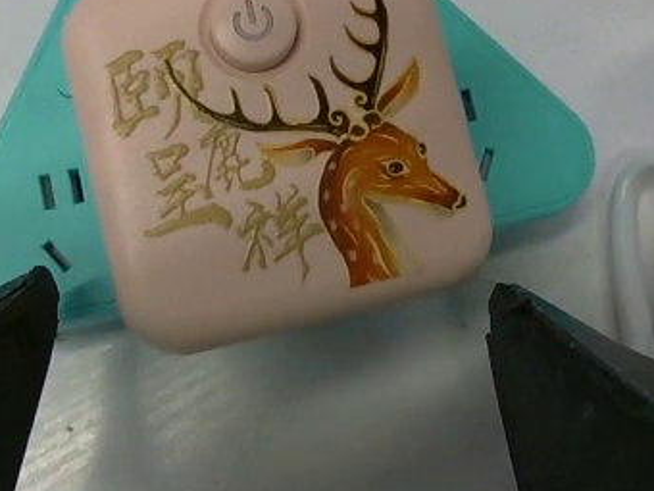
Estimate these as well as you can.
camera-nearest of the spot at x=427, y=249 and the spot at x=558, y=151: the spot at x=427, y=249
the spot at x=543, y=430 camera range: 4.6in
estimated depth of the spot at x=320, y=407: 7.4in
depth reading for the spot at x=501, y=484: 7.3in
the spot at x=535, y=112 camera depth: 6.9in
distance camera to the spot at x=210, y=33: 4.2in
